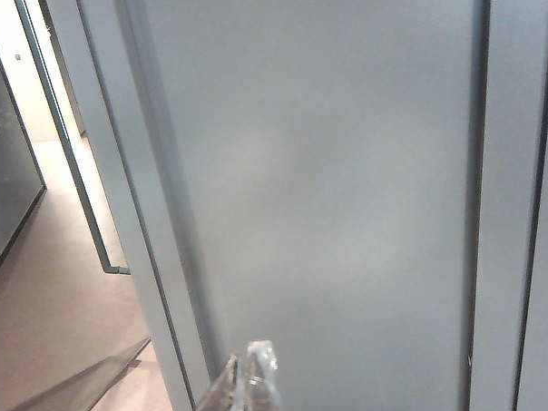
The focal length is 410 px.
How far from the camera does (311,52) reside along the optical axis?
0.230m

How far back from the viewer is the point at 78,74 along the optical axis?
0.278 m

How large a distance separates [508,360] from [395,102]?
17.8 centimetres

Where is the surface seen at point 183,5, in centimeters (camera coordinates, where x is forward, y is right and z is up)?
(24.6, -5.3, 11.8)

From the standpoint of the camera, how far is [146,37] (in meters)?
0.263

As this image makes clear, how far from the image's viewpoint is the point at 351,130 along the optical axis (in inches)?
9.44

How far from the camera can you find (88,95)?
0.283 m

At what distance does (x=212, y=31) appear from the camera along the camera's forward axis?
24.6 centimetres

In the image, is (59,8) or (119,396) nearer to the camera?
(59,8)

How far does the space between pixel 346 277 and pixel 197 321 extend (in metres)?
0.139

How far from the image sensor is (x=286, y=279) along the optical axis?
303 mm

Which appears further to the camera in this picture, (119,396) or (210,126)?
(119,396)

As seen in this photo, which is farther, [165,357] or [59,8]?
[165,357]

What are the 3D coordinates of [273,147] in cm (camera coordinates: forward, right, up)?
(26.3, 0.0, 3.7)

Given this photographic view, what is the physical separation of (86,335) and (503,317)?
6.119ft

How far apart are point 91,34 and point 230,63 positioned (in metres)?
0.095

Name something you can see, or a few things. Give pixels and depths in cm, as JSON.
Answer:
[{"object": "frosted grey panel", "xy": [334, 193], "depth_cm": 26.1}]

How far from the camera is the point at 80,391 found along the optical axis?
1.504m
